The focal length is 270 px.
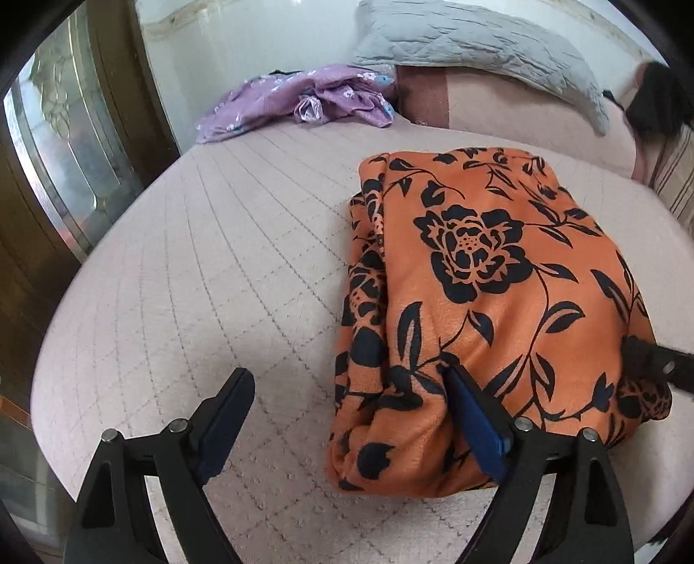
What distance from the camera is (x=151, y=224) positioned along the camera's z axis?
11.74 inches

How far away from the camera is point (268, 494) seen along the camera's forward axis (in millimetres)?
103

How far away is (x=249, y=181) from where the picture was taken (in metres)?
0.32

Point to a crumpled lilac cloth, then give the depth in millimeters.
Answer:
[304,102], 390 millimeters

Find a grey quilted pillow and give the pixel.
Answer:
(477,52)

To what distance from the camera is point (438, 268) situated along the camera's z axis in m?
0.11

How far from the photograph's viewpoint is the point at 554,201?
0.17m

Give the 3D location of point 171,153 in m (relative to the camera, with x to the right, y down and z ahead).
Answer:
(-0.664, -0.549, 0.740)

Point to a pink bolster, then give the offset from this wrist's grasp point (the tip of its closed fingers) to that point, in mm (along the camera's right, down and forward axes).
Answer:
(521, 113), offset (388, -444, 254)

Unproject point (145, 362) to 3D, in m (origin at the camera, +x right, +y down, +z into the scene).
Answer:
(-0.153, 0.049, 0.157)

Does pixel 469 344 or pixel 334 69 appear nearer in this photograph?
pixel 469 344

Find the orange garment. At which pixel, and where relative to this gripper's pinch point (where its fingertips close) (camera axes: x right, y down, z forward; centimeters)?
(490, 304), offset (6.3, -3.2, -2.6)

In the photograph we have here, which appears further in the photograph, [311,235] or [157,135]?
[157,135]

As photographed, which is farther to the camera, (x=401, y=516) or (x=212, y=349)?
(x=212, y=349)

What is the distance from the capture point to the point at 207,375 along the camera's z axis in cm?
14.9

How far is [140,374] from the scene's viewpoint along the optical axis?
0.15 m

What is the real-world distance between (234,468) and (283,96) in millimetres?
548

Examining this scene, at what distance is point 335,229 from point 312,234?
2.1 cm

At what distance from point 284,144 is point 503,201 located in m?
0.38

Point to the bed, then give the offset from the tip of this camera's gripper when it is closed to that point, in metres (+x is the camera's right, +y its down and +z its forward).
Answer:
(208, 269), offset (-0.122, -0.060, 0.083)

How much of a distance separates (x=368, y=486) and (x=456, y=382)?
0.158 feet

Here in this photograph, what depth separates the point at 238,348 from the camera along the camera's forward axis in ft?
0.53
